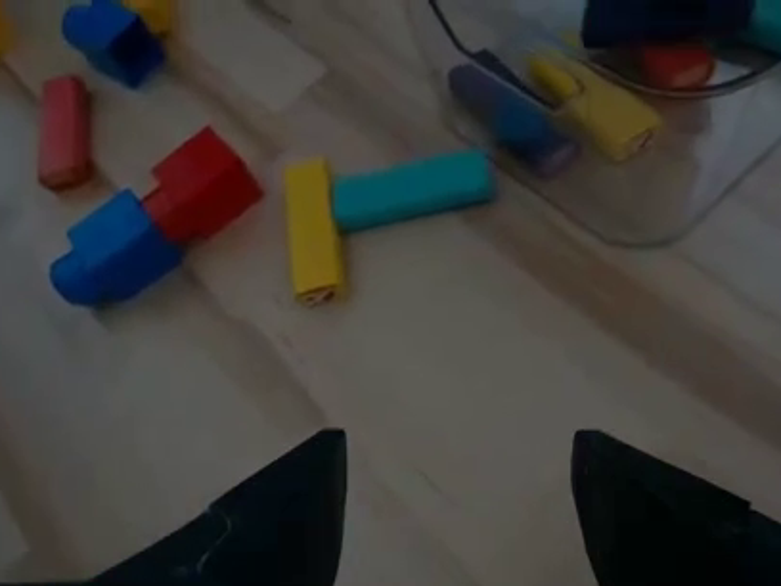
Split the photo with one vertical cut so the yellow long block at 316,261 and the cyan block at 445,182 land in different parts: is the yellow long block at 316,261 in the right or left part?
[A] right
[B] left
B
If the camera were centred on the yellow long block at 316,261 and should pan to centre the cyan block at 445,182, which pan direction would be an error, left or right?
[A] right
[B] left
B
